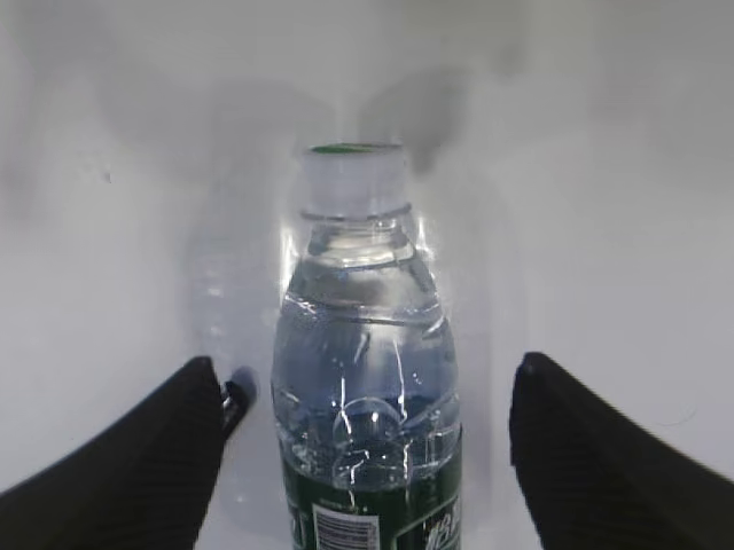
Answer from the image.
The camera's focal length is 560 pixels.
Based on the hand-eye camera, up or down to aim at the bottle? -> down
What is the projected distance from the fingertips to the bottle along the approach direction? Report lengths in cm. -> 2.7
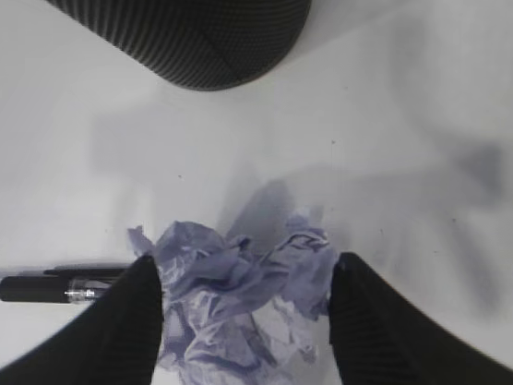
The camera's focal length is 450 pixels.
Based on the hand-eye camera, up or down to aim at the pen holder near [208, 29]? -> up
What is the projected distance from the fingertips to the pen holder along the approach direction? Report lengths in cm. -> 2.7
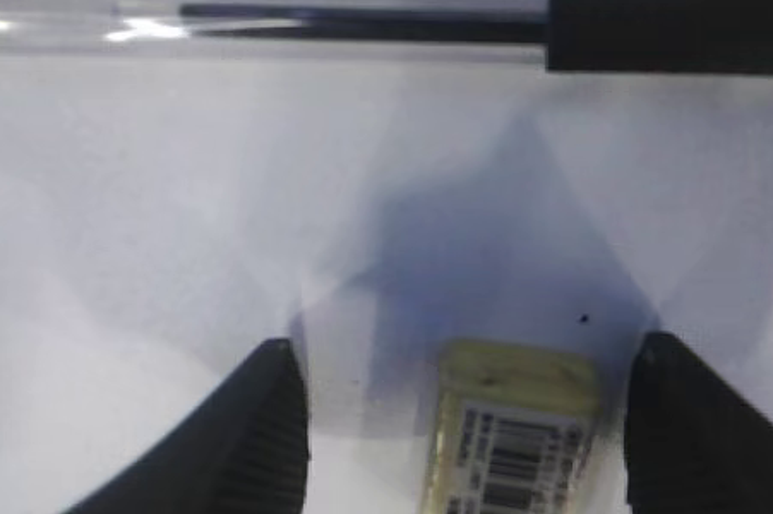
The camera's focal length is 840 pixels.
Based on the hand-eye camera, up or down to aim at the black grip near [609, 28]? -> up
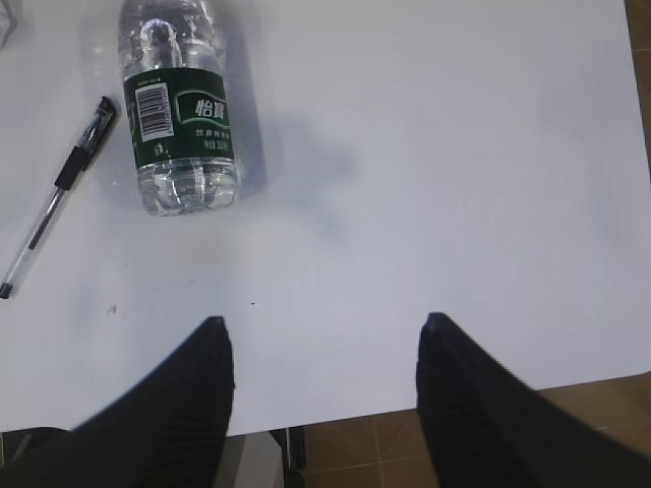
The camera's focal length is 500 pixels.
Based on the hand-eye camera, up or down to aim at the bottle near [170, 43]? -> up
